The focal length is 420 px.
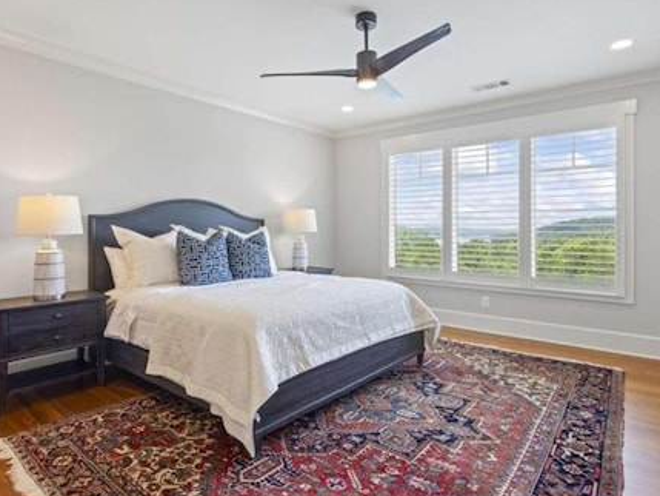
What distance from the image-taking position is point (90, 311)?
3.10 metres

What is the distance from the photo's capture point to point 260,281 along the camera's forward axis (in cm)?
375

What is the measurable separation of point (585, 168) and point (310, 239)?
11.1 feet

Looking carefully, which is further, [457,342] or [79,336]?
[457,342]

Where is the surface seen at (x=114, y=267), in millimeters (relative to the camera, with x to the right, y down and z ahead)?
(-1845, 163, 3549)

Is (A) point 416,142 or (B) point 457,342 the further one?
(A) point 416,142

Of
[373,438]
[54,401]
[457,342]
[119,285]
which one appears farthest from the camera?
[457,342]

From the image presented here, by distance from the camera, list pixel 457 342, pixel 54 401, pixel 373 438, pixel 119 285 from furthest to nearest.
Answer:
pixel 457 342 → pixel 119 285 → pixel 54 401 → pixel 373 438

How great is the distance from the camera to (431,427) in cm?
259

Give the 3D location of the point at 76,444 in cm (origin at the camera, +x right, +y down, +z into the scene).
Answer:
(-143, 110, 233)

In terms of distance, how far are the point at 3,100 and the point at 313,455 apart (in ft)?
11.0

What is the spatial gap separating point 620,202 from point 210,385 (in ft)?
13.3

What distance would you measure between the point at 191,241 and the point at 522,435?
2859mm

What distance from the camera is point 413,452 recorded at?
2.31 metres

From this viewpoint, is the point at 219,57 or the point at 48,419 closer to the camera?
the point at 48,419

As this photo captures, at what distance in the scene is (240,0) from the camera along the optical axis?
266 cm

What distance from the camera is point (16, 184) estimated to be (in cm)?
317

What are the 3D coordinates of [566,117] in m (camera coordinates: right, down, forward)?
(2.42, -1.33, 4.41)

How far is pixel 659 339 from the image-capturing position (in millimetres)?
3998

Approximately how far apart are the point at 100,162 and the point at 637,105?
16.3ft

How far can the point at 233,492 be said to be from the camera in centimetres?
193

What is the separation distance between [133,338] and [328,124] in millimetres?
3937

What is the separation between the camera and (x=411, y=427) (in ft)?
8.49
